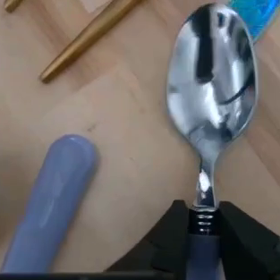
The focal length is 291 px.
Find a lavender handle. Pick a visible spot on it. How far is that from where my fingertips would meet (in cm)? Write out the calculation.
Where the fingertips would meet: at (207, 212), depth: about 10.9 cm
Lavender handle: at (48, 210), depth: about 10.4 cm
Forward = object depth - fingertip depth = 10.4 - 10.9 = -0.5 cm
Right of the fingertips: about -5.7 cm
Down from the fingertips: about -0.1 cm
Straight-line distance = sqrt(forward^2 + right^2 + down^2) = sqrt((-0.5)^2 + (-5.7)^2 + (-0.1)^2) = 5.7 cm
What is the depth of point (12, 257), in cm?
10.2
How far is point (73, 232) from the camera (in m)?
0.11
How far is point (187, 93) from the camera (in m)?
0.10
